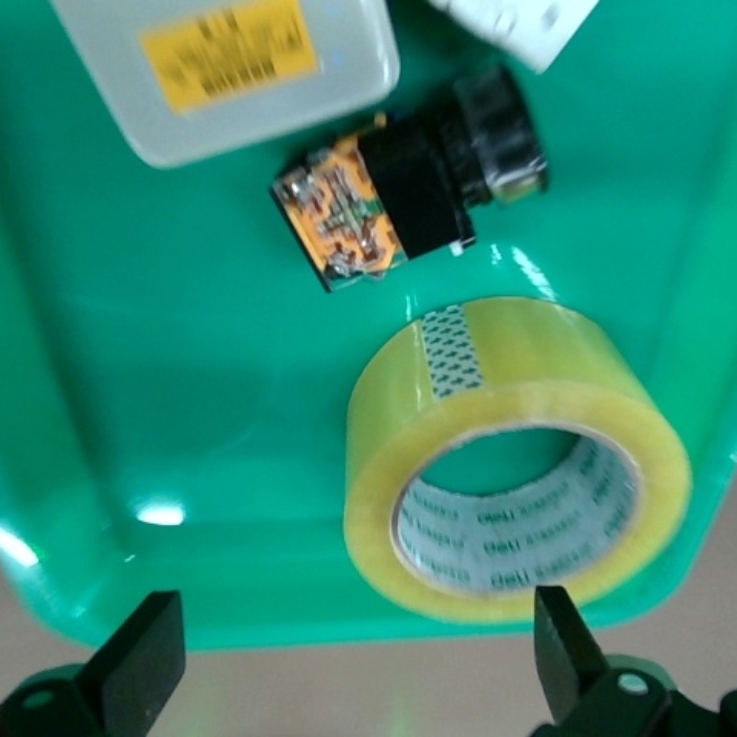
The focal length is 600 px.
Input: Tell me how wide the tape is. (in cm)
Output: Probably around 10.6 centimeters.
Input: If you measured from the camera, would the green tray or the tape be closer?
Output: Looks like the tape.
